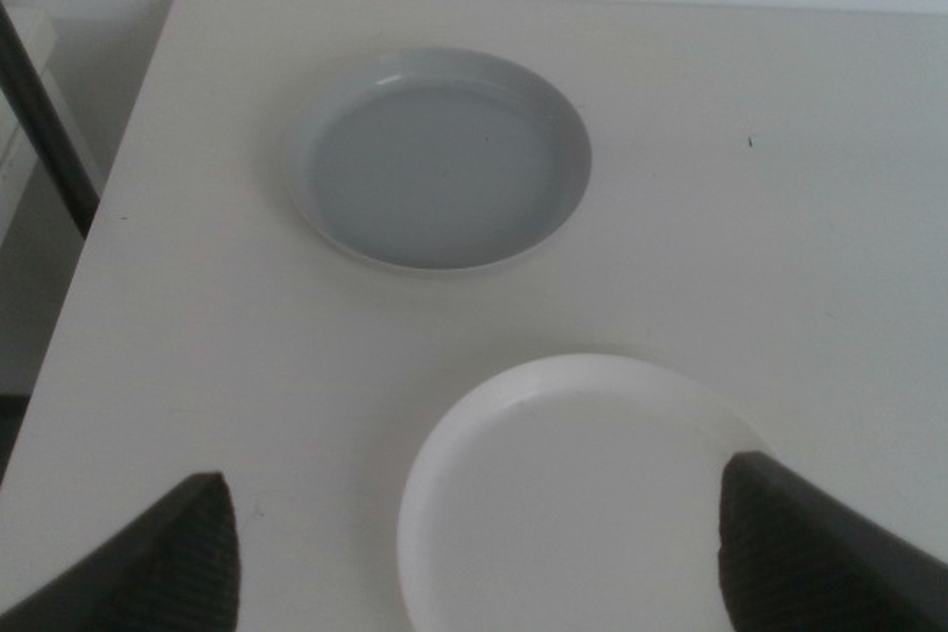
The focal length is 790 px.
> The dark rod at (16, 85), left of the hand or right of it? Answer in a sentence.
To grasp the dark rod at (16, 85), the jaws have to slide left.
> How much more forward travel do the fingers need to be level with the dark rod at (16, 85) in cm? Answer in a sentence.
Along where the gripper points, the separation between its tips and the dark rod at (16, 85) is 33.2cm.
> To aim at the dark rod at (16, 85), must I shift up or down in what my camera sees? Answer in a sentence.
For the fingers to point right at the dark rod at (16, 85), the wrist-cam view says move up.
